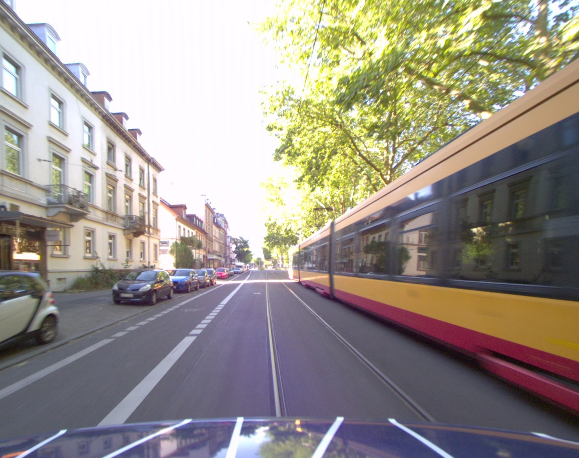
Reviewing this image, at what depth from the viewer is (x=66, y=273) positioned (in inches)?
563

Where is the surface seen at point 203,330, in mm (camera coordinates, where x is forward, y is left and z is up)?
(7264, 2307, -2683)

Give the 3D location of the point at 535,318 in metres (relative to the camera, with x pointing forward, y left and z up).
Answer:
(3.18, -2.31, -0.89)

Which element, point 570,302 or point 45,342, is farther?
point 45,342

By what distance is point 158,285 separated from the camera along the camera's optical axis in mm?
11725

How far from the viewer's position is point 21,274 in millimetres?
11557

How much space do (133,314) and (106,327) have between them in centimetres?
215

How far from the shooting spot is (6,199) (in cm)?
1095

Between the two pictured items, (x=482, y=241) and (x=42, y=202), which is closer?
(x=482, y=241)

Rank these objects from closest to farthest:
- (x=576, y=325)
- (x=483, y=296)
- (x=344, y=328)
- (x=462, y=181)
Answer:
(x=576, y=325) < (x=483, y=296) < (x=462, y=181) < (x=344, y=328)

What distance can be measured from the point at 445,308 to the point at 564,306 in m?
1.69

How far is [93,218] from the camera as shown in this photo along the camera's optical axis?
17.4m

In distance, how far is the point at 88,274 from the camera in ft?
53.6

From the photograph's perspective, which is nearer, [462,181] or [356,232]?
[462,181]

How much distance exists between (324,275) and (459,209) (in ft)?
28.7

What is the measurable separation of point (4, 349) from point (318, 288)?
12105mm

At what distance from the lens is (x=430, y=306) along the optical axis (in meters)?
4.88

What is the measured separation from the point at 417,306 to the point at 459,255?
4.81 ft

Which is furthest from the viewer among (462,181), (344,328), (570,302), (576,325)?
(344,328)

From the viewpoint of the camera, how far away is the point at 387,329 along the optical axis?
6667 mm

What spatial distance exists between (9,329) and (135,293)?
6459 mm

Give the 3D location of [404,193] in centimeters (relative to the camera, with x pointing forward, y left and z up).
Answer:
(617, -208, 61)

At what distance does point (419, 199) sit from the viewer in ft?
18.1
